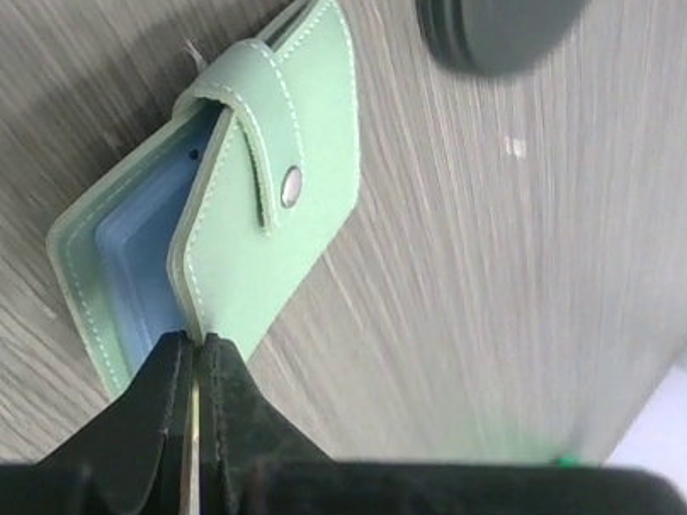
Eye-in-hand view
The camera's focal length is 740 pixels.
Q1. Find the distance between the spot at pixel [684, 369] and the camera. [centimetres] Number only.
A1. 100.8

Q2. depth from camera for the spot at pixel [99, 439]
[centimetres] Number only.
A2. 8.5

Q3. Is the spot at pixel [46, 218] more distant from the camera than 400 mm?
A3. no

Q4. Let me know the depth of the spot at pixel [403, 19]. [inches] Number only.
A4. 9.3

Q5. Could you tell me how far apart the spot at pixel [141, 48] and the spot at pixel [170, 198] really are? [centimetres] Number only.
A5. 3.7

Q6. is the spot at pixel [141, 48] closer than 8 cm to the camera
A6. no

